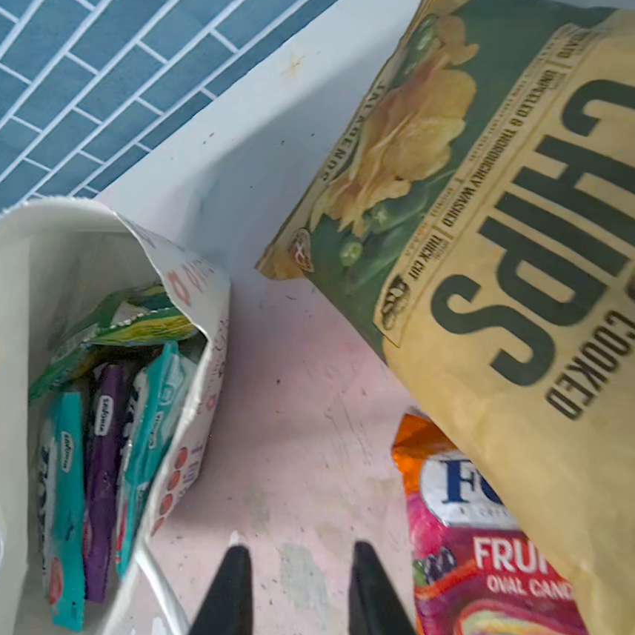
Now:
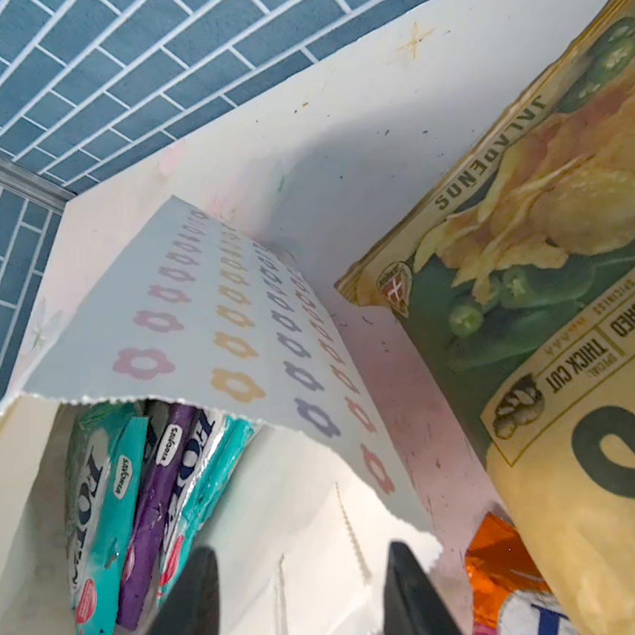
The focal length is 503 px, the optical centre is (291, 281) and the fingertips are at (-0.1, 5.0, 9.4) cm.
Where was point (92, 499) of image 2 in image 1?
[46, 482]
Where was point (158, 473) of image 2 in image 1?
[99, 444]
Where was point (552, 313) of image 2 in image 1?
[405, 226]
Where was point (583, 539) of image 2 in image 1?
[449, 375]
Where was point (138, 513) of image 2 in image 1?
[87, 485]
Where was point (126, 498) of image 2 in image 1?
[73, 471]
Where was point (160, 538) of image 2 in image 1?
[112, 506]
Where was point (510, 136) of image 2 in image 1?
[365, 114]
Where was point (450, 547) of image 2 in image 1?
[383, 454]
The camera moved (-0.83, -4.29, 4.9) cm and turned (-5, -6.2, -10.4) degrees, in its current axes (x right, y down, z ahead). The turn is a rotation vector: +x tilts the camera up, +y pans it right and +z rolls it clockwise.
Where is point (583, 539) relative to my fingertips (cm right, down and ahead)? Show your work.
Match in image 1: (449, 375)
Lens distortion: small
With the camera's turn undone = (449, 375) rotated by (5, 6.2, 10.4) degrees = (492, 366)
Disparity in y = 366 − 539 = -173 px
Pixels from centre = 366 − 281 = 85 px
Depth = (focal length × move down − pixels from centre × move ahead) / disparity = (503 × (-4.29) − 85 × 4.9) / (-173) = (-2157.87 − 416.5) / (-173) = -2574.37 / (-173) = 14.9 cm
Right of the camera ≈ 8.7 cm
Down from the camera ≈ 7.1 cm
Offset = (right, down, depth) − fingertips = (8.7, 7.1, 14.9) − (-0.1, 5.0, 9.4) = (8.8, 2.1, 5.5) cm
Between the fingers? no
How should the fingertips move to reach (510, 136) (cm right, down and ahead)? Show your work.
Match in image 1: (365, 114)
Lens distortion: small, but non-square pixels can throw off triangulation
Depth by eye ≈ 23.4 cm
Right of the camera ≈ 10.2 cm
Down from the camera ≈ -6.4 cm
Offset = (right, down, depth) − fingertips = (10.2, -6.4, 23.4) − (-0.1, 5.0, 9.4) = (10.3, -11.4, 14.0) cm
Between the fingers? no
